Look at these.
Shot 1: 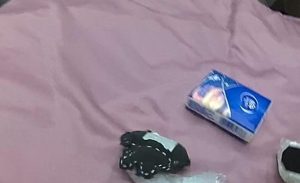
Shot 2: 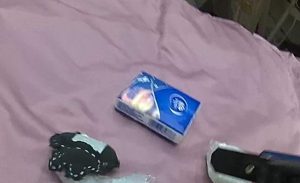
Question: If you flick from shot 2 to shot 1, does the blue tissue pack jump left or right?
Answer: Right.

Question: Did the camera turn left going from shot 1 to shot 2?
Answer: No.

